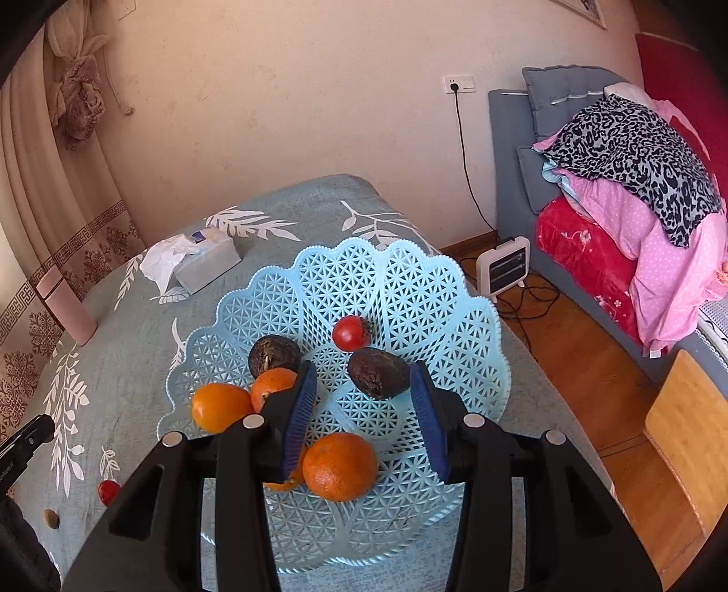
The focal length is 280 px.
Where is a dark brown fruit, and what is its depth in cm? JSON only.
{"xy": [377, 373], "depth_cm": 15.3}
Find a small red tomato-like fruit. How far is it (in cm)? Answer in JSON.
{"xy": [350, 334], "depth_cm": 19.3}
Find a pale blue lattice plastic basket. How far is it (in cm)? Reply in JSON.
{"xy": [418, 305], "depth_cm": 18.7}
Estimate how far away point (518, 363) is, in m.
0.16
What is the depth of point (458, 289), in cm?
15.4
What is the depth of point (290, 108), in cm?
85.9
